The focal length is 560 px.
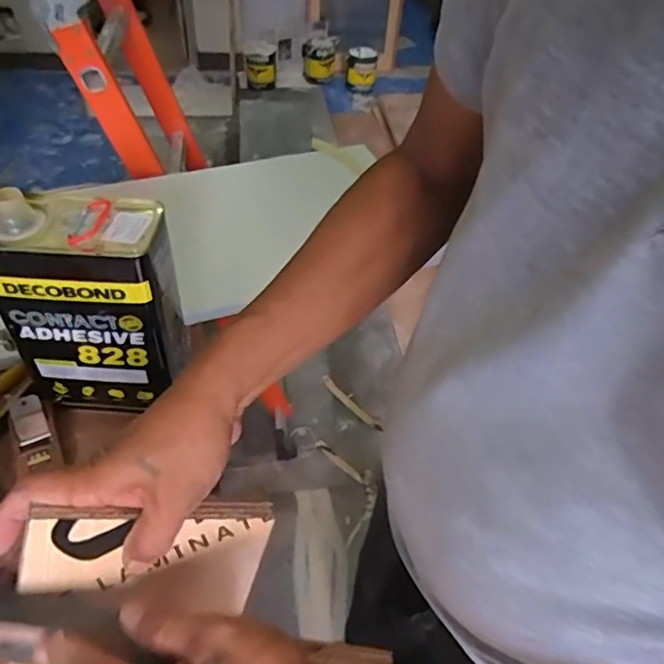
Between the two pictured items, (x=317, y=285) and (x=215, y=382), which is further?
(x=317, y=285)

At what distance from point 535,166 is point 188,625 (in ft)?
0.97

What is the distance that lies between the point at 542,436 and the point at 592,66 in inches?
6.32

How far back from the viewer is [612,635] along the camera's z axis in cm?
27.8

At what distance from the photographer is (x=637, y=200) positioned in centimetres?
19.8

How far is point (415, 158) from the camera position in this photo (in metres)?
0.39

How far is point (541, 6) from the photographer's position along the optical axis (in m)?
0.22

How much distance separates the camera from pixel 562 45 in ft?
0.70

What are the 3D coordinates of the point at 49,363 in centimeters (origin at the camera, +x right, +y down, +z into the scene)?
(-30.3, 3.4, 59.7)

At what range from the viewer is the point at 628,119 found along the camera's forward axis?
200mm

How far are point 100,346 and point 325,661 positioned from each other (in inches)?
14.85

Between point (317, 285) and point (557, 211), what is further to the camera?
point (317, 285)

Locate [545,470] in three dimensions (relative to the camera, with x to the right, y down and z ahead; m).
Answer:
(0.102, 0.066, 0.268)

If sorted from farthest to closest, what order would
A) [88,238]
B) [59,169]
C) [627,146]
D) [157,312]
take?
[59,169]
[157,312]
[88,238]
[627,146]

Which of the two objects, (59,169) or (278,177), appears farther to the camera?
(59,169)

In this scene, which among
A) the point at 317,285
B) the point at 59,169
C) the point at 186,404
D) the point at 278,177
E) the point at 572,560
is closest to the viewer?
the point at 572,560

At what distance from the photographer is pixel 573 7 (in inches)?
8.10

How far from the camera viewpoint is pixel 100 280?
1.661 feet

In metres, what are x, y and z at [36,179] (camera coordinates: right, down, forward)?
(-1.302, -0.671, 2.421)

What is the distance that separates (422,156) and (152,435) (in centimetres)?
25.5

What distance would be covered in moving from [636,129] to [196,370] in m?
0.26

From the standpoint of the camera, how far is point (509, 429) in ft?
0.90

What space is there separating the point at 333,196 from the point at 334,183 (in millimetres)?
25
